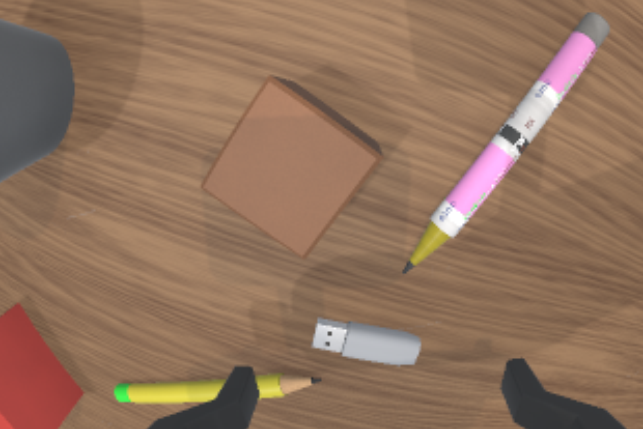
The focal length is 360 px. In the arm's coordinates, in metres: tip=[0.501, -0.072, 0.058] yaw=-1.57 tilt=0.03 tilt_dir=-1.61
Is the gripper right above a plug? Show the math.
Plug: at (368, 342)
Spot straight below the gripper: (378, 354)
Error right in the image ≈ -0.004 m
Error up in the image ≈ 0.006 m
Image right, in the arm's axes = (cos(yaw), sin(yaw)) = (cos(-1.57), sin(-1.57)) = (0.001, -1.000)
Image up, in the arm's axes = (-sin(yaw), cos(yaw)) = (1.000, 0.001)
Move = error right × image right + error up × image up = -0.004 × (0.001, -1.000) + 0.006 × (1.000, 0.001) = (0.006, 0.004) m
New position = tip + move = (0.501, -0.072) + (0.006, 0.004) = (0.507, -0.068) m
Length of the move = √(0.006² + 0.004²) = 0.007 m
Lined up (within 0.02 m)? 0.007 < 0.02, so yes
